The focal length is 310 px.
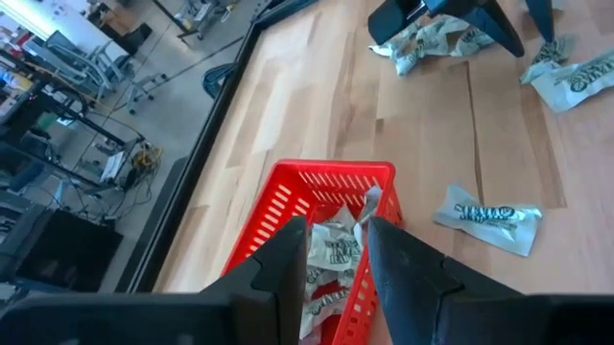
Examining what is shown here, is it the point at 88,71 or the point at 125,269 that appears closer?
the point at 125,269

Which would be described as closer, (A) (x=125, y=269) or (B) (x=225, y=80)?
(B) (x=225, y=80)

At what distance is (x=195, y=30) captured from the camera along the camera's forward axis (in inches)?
145.03

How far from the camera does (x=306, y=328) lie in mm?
203

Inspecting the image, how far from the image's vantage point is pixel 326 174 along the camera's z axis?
242 mm

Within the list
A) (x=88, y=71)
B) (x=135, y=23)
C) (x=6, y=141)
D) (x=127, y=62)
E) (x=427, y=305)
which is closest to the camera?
(x=427, y=305)

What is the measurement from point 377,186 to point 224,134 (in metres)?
0.319

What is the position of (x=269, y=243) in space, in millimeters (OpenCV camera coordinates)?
(-11, 18, 82)

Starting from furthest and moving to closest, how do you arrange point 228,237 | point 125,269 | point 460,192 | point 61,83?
point 61,83 → point 125,269 → point 228,237 → point 460,192

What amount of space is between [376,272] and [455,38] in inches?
11.46

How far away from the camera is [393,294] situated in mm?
81

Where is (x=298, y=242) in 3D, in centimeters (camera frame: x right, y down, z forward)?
(-0.3, 1.8, 8.3)

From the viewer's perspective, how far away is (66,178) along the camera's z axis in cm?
296.6

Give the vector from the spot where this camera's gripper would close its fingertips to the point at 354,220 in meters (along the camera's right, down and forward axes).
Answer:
(0.026, 0.017, 0.140)

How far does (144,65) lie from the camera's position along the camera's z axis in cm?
416.0

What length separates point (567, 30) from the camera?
0.242 metres

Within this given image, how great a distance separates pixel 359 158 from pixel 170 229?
0.269m

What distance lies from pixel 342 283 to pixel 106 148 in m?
3.731

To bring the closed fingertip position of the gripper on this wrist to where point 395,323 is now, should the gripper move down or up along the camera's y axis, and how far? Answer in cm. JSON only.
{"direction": "down", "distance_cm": 1.9}

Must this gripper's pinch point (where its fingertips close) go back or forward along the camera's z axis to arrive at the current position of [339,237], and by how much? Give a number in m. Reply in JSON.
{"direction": "forward", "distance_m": 0.116}

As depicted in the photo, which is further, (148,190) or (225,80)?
(148,190)

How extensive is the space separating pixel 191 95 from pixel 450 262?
3.399 metres

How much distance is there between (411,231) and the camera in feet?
0.752

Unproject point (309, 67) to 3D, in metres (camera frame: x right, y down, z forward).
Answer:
(-0.001, -0.152, 0.438)

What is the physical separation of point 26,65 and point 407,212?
3.415 m

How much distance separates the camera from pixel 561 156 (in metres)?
0.198

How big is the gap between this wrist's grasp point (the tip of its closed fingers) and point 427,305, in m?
0.049
